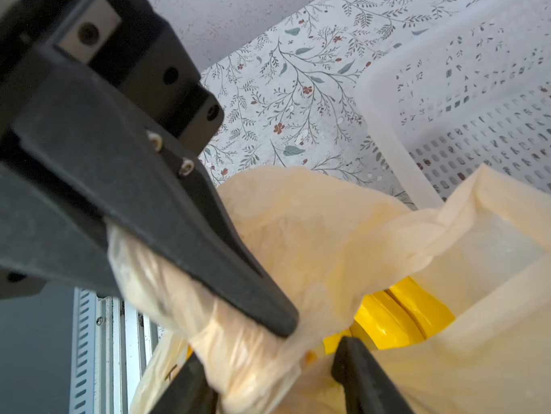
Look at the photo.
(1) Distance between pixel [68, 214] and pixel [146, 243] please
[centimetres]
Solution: Approximately 1.9cm
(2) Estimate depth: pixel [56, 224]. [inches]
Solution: Approximately 2.5in
